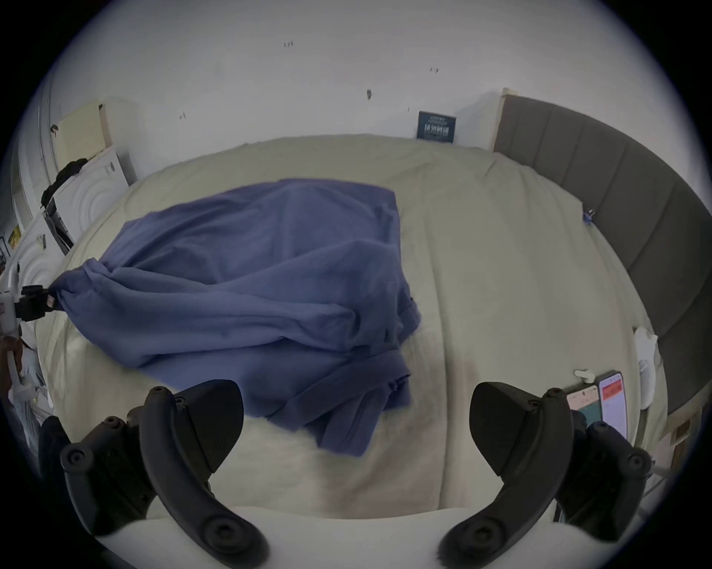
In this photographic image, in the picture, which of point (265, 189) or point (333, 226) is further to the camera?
point (265, 189)

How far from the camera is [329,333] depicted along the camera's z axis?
185 mm

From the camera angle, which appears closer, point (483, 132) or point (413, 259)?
point (413, 259)

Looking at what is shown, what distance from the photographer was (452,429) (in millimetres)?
117

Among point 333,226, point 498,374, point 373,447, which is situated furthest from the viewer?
point 333,226

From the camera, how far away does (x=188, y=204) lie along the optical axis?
0.287 metres

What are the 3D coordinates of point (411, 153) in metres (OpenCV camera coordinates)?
(0.149, -0.357, 0.487)

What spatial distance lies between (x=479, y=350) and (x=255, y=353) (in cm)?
20.3

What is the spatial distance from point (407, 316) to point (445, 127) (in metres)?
1.006

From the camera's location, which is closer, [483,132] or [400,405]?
[400,405]

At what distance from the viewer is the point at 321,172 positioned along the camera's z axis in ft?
1.240

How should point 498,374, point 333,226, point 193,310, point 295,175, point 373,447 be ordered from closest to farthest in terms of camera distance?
point 373,447, point 498,374, point 193,310, point 333,226, point 295,175

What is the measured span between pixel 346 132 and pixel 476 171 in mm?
652

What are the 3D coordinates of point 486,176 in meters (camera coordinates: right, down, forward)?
(0.305, -0.253, 0.391)

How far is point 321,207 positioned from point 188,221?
0.737 feet

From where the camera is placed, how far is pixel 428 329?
169 millimetres

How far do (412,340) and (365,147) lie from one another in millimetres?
575

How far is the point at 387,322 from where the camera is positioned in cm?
18.3

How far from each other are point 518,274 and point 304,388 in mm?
265

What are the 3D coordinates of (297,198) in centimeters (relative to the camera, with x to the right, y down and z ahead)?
(-7.3, -10.8, 24.5)

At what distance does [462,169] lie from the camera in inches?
16.22

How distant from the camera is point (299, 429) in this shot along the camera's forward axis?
0.121 m

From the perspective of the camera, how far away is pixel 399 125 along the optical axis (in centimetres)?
75.3
